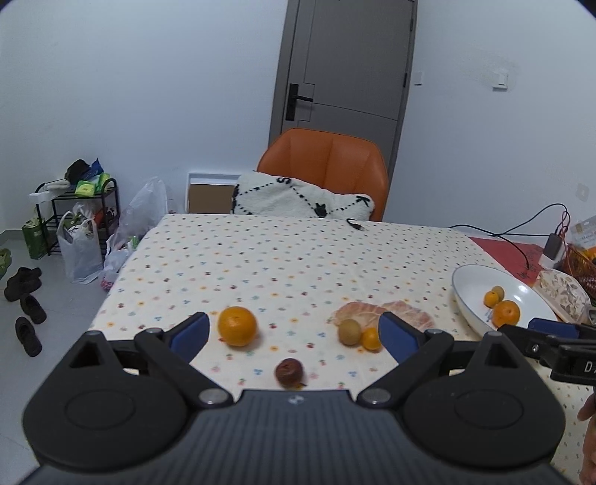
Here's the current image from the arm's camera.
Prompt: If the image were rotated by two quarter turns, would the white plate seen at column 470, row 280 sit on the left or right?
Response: Left

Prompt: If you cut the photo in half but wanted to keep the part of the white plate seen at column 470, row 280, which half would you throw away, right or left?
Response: Left

